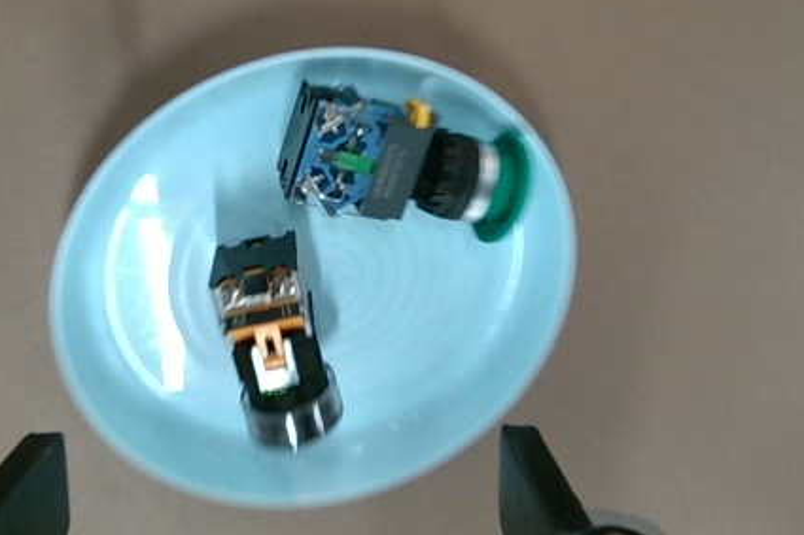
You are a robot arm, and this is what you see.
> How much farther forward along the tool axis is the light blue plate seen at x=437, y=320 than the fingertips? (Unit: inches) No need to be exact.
about 5 in
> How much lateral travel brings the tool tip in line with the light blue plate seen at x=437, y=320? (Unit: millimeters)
52 mm right
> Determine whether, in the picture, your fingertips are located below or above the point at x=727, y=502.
above
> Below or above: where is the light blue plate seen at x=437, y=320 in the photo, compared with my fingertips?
above
